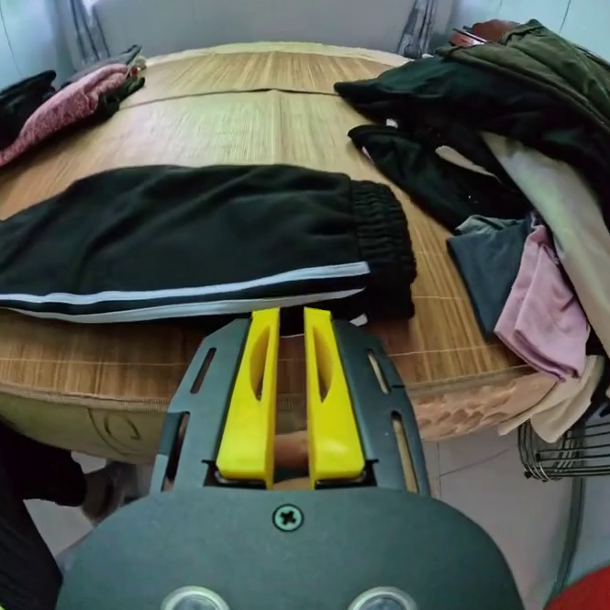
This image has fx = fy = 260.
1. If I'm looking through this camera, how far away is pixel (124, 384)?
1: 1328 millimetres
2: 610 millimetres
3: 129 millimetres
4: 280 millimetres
4: 280 millimetres
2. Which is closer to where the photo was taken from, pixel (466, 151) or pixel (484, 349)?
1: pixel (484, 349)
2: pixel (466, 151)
1: pixel (484, 349)
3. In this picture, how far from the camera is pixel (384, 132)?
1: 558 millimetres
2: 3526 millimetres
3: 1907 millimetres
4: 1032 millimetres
1: 558 millimetres
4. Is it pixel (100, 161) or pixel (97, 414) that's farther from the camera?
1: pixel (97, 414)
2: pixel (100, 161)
2: pixel (100, 161)
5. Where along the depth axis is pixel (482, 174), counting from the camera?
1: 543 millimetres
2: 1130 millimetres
1: 543 millimetres
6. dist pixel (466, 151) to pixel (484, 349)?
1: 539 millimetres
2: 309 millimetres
1: 539 millimetres
